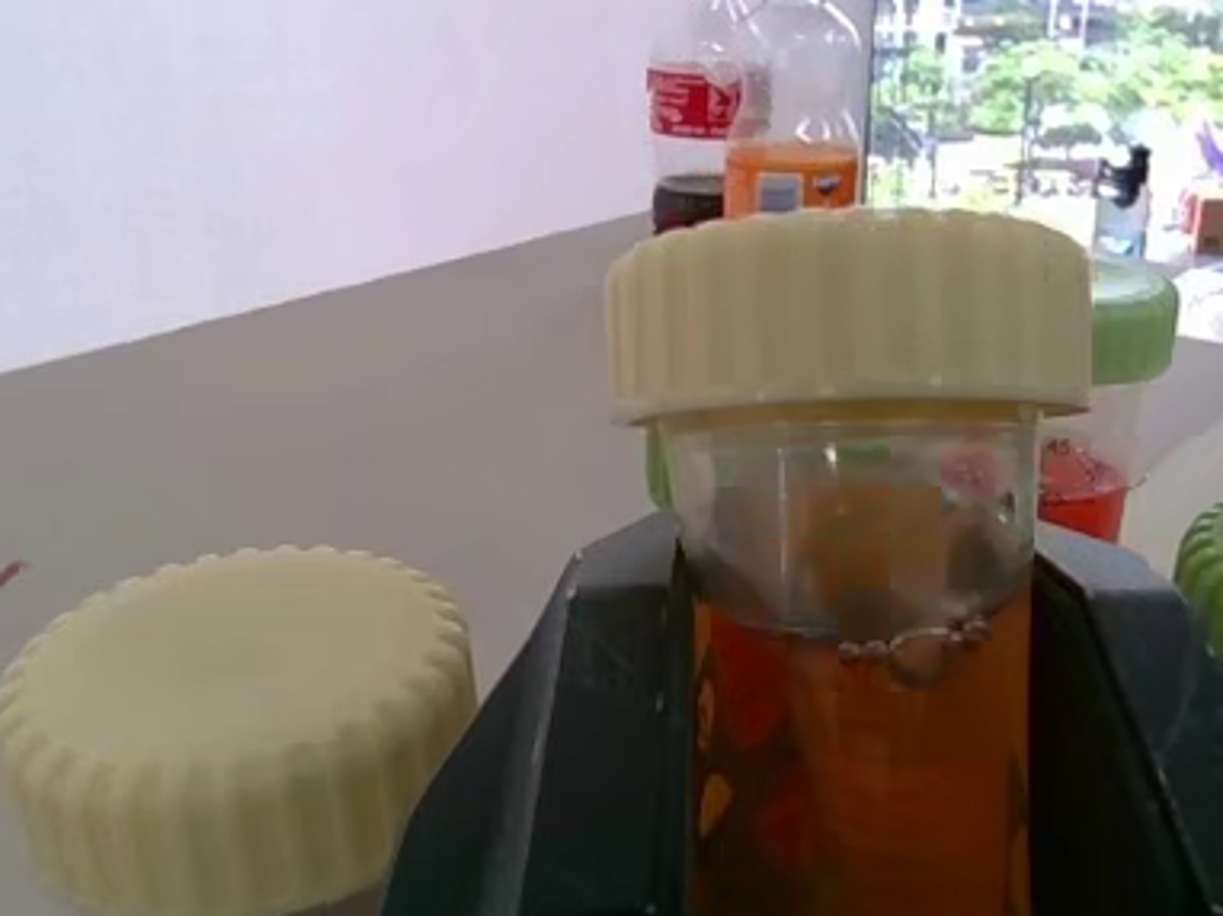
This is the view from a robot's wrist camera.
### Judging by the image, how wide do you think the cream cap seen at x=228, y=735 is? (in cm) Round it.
4 cm

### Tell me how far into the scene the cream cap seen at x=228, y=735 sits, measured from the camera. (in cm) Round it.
9 cm

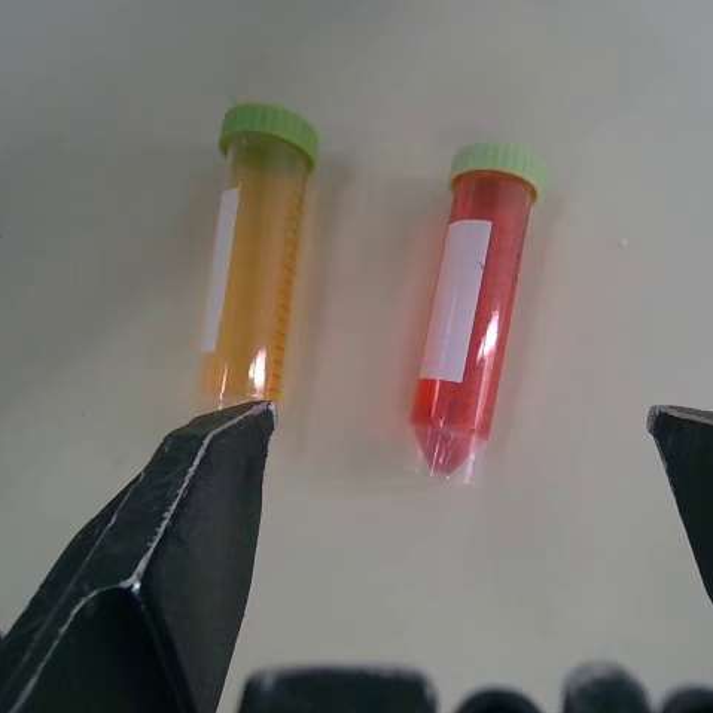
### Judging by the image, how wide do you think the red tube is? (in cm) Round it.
3 cm

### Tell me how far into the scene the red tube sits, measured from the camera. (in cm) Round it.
19 cm

